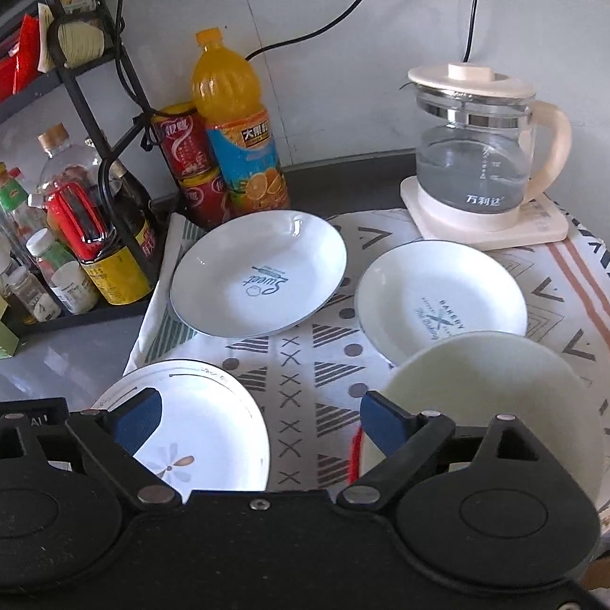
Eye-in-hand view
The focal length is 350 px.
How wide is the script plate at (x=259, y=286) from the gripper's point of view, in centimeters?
20.1
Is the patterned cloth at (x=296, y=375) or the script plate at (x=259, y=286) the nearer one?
patterned cloth
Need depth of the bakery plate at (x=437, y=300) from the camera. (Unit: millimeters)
330
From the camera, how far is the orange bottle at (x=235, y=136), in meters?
0.378
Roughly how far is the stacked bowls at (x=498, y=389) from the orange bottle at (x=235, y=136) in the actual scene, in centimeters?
37.1
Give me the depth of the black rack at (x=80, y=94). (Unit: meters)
0.257
